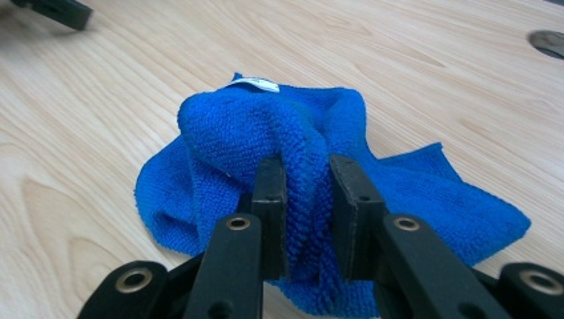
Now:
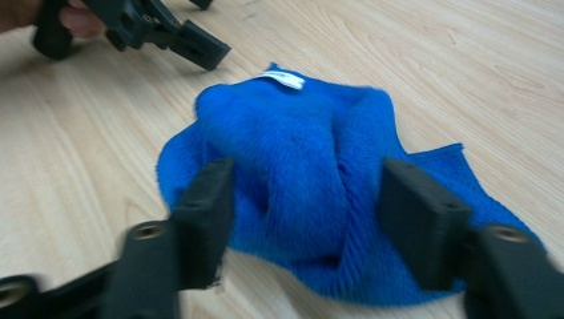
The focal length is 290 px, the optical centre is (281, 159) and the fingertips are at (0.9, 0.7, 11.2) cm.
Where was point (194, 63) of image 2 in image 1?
[59, 22]
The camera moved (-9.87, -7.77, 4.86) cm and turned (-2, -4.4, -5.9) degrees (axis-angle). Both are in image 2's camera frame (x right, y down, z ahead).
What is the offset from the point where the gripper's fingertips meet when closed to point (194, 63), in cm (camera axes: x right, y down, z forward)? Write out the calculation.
Same point in image 1: (59, 22)
Lens distortion: small
With the camera's turn undone = (59, 22) rotated by (2, 4.4, 5.9) degrees = (104, -3)
Parallax in x = 104 - 194 = -90 px
Pixels from centre = 104 - 281 = -177 px
Depth = (focal length × move right - pixels from centre × move ahead) / parallax = (290 × (-9.87) - (-177) × 4.86) / (-90) = (-2862.3 - (-860.22)) / (-90) = -2002.08 / (-90) = 22.2 cm
Right of the camera = (x - centre x) × depth / focal length = (194 - 281) × 22.2 / 290 = -6.7 cm
Down from the camera = (y - centre y) × depth / focal length = (63 - 159) × 22.2 / 290 = -7.3 cm
From the fingertips = (right, down, depth) - fingertips = (-6.7, -7.3, 22.2) - (0.9, 0.7, 11.2) = (-7.6, -8.0, 11.0) cm
Is that point where the fingertips would close? no
